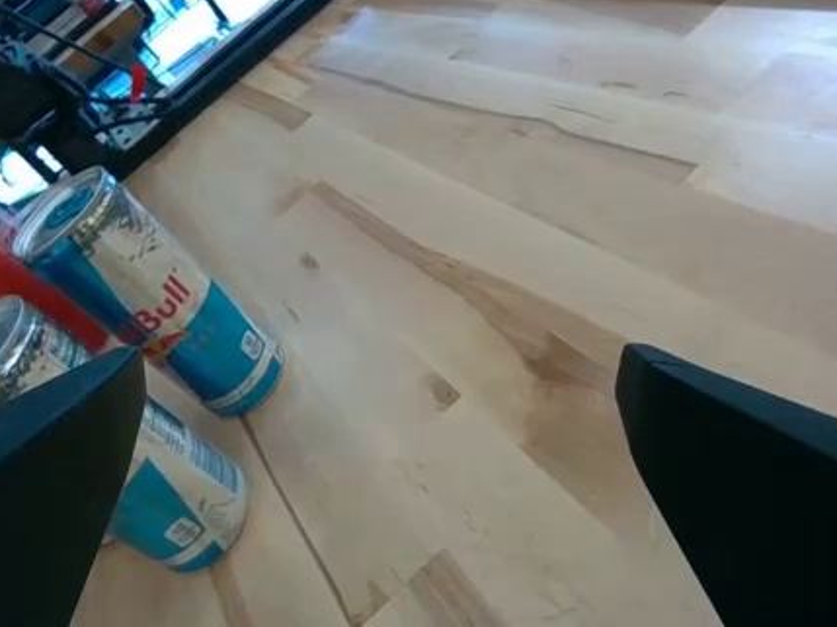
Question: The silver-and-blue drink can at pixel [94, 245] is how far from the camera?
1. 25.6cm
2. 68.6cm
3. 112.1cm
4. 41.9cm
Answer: 1

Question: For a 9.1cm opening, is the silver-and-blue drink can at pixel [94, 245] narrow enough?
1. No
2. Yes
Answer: 2

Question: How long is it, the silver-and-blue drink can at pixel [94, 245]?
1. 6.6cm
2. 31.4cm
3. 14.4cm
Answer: 3

